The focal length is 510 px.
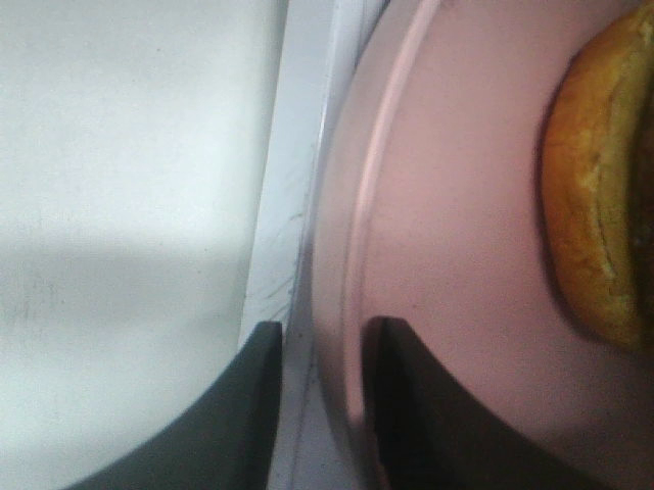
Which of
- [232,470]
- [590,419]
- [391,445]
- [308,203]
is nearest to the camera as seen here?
[232,470]

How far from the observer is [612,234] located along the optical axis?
12.9cm

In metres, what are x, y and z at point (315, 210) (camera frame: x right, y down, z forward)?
(-0.003, -0.003, 0.116)

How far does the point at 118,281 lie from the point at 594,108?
0.448 feet

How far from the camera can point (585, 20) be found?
14.7 centimetres

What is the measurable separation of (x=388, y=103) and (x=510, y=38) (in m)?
0.06

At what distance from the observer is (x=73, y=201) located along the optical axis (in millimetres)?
139

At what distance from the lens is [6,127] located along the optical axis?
12.9 centimetres

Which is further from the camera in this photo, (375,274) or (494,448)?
(375,274)

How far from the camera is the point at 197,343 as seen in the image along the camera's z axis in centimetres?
16.1

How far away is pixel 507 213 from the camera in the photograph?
143 millimetres

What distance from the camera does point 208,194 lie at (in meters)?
0.16

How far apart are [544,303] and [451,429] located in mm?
94

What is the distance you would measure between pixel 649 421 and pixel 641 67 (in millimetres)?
121

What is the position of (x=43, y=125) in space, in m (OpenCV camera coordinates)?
(-0.074, -0.026, 0.133)

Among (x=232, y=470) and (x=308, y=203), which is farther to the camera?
(x=308, y=203)

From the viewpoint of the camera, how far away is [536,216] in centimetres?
15.0

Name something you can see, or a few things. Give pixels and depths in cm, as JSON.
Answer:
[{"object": "plate", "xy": [459, 204], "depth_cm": 13.4}, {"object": "burger", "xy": [602, 184], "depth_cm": 12.7}]
